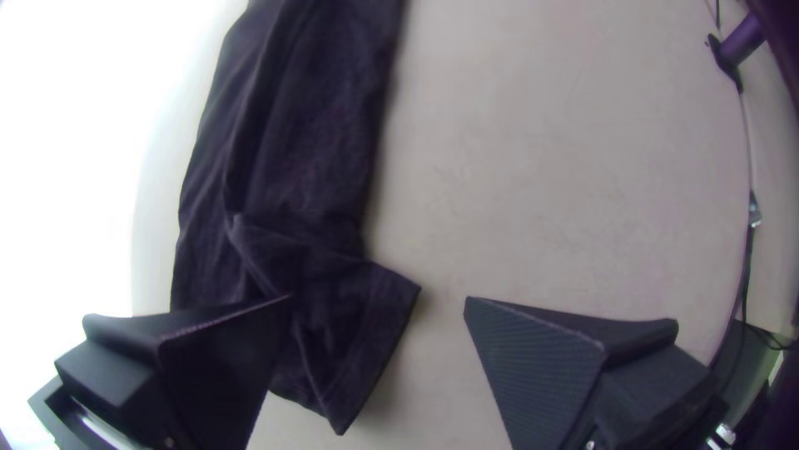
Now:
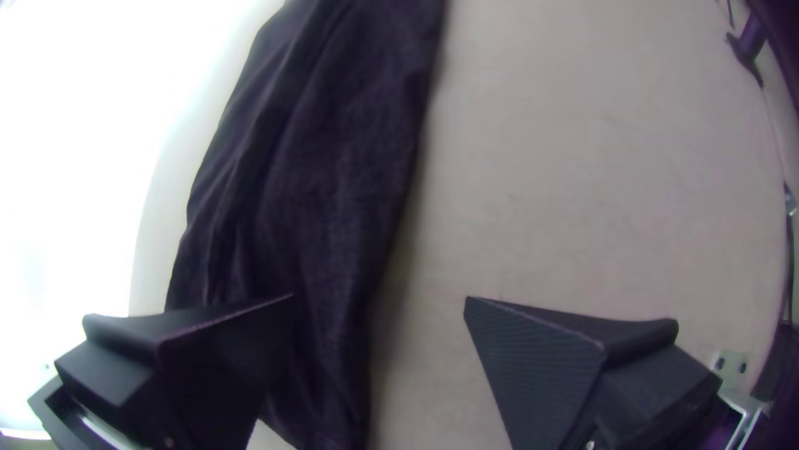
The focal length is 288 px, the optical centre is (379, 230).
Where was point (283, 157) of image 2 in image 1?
[259, 175]
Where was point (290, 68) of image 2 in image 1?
[258, 87]
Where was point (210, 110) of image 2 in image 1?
[187, 116]
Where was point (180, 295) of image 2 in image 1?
[182, 296]
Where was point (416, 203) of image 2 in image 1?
[373, 215]
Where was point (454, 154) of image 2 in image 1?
[404, 172]
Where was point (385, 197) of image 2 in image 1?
[347, 211]
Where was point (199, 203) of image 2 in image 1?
[189, 211]
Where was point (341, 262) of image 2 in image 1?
[315, 266]
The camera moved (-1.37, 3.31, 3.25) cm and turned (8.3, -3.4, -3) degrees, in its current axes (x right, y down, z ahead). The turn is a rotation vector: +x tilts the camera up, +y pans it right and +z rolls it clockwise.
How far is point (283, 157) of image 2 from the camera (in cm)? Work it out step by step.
In image 1: (259, 175)
Lens distortion: too large to triangulate
Estimated depth ≈ 18.5 cm
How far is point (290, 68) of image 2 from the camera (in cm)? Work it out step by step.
In image 1: (258, 87)
Lens distortion: too large to triangulate
Estimated depth ≈ 19.0 cm
